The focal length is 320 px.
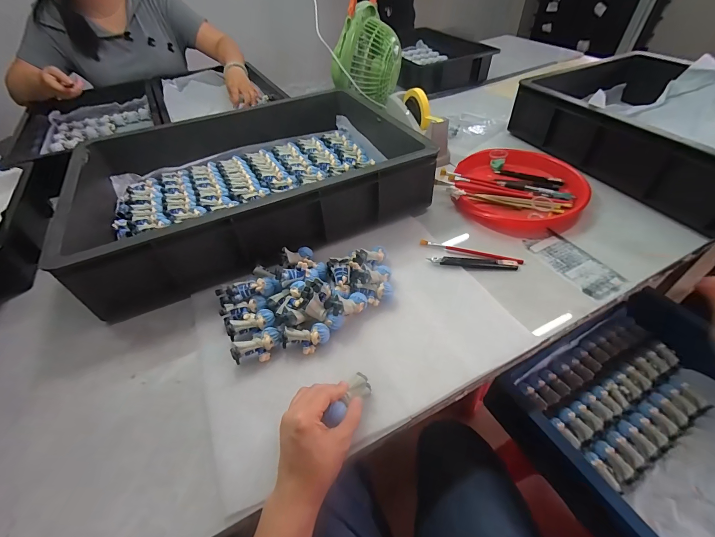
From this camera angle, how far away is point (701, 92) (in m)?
0.735

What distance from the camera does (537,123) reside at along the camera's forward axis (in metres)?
0.757

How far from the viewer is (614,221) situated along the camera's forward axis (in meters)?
0.596

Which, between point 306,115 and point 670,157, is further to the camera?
point 306,115

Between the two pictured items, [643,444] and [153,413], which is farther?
[643,444]

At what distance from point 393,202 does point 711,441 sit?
0.661 metres

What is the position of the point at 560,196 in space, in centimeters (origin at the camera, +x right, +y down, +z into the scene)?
(39.1, -14.0, 62.2)

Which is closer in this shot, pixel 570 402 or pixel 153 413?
pixel 153 413

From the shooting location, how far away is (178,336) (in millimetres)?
452

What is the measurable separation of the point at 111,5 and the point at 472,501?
1475 mm

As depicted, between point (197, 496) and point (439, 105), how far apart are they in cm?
117.1

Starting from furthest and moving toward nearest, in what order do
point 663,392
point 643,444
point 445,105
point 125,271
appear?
point 445,105, point 663,392, point 643,444, point 125,271

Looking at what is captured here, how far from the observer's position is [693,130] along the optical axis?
68.6 cm

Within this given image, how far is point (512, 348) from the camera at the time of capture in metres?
0.405

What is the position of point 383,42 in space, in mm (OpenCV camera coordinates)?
(66, -561, 800)

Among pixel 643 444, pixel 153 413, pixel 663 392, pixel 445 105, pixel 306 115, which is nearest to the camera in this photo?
pixel 153 413

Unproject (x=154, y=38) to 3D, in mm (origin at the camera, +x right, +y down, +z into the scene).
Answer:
(-643, -729, 1020)

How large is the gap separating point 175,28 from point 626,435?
1.575 meters

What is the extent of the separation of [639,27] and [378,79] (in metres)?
0.882

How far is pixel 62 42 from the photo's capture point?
3.114 ft

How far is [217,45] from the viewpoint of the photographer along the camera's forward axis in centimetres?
105.9

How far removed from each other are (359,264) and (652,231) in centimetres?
52.8

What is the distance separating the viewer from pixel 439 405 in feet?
1.244
